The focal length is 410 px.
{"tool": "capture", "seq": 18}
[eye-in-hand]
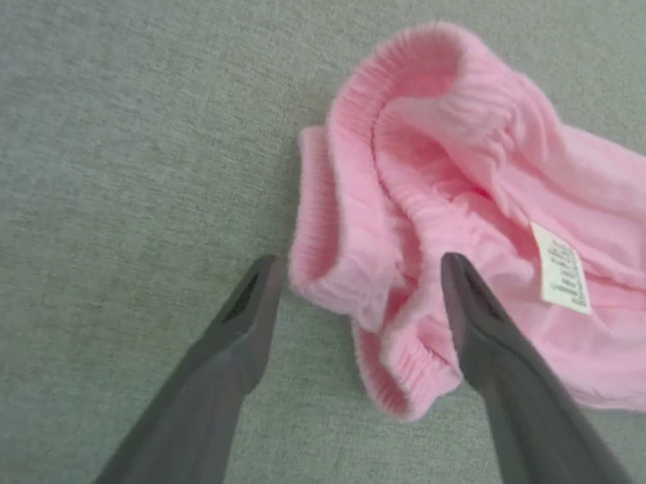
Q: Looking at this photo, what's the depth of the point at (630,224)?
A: 14.1 centimetres.
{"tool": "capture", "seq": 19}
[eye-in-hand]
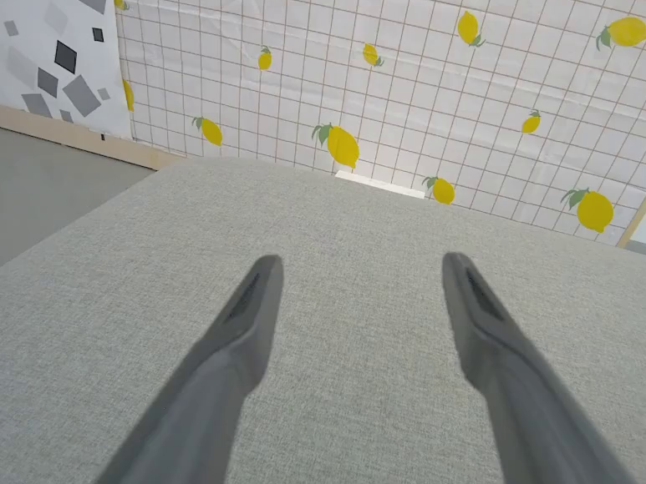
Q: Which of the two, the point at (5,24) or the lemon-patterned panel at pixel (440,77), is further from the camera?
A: The point at (5,24).
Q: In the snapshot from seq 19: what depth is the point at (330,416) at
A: 21.2 centimetres.
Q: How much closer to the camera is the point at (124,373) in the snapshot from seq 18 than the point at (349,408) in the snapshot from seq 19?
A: 9.2 centimetres.
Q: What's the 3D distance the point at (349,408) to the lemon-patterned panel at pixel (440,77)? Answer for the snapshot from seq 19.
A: 76.2 centimetres.
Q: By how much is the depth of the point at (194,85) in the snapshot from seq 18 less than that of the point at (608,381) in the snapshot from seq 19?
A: 11.0 centimetres.
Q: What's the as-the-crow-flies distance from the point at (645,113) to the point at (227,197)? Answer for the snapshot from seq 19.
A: 81.7 centimetres.
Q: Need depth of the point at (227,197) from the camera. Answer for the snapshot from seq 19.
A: 39.0 centimetres.
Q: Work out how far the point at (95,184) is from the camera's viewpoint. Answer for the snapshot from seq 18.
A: 12.3 centimetres.
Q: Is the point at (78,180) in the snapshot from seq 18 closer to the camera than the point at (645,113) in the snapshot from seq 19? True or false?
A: True.
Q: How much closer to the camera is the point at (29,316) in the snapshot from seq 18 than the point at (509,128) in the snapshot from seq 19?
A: 70.4 centimetres.
